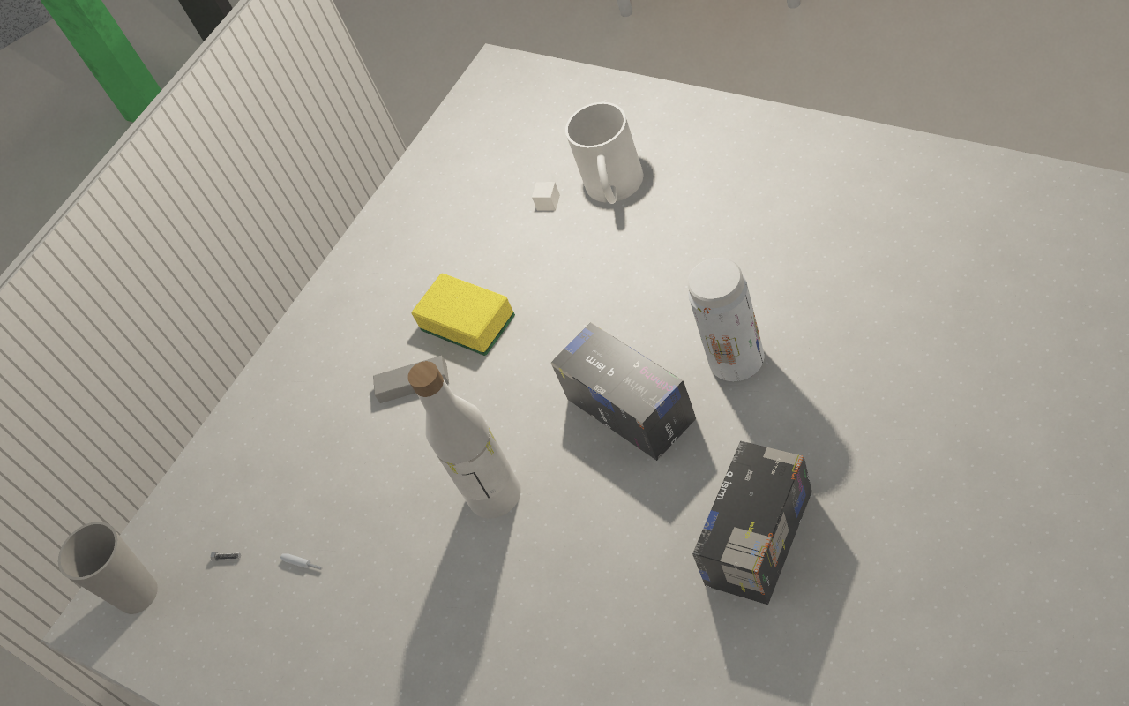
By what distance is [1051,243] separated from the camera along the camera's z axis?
4.851ft

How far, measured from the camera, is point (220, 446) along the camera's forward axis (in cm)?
161.5

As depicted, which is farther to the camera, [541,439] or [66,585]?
[66,585]

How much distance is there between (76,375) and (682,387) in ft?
2.887

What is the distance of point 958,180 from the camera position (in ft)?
5.123

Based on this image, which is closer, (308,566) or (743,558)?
(743,558)

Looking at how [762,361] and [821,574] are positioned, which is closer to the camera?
[821,574]

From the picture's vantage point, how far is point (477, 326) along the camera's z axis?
61.85 inches

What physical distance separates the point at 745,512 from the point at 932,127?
1580 mm

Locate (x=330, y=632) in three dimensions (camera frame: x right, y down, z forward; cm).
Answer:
(-24.5, 29.2, 142.8)

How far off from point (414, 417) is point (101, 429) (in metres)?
0.574

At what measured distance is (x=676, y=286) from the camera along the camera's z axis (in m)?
1.578

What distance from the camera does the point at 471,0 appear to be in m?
3.268

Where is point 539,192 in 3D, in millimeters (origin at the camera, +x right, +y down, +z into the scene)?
(-31, -198, 1687)

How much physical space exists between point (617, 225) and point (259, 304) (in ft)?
2.283

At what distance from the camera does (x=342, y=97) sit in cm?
212.8

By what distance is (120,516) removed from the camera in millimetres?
1969
